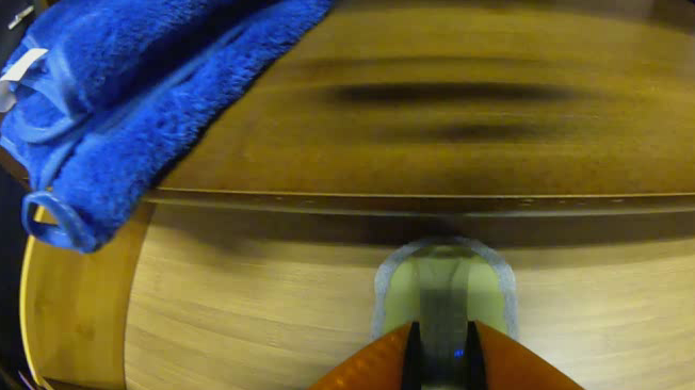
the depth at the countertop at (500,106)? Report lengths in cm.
9.4 centimetres
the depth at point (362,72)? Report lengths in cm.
11.7 centimetres
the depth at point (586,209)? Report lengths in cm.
7.4 centimetres
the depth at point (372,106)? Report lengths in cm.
10.6 centimetres
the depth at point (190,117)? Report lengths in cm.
10.9 centimetres
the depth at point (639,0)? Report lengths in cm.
12.0 centimetres
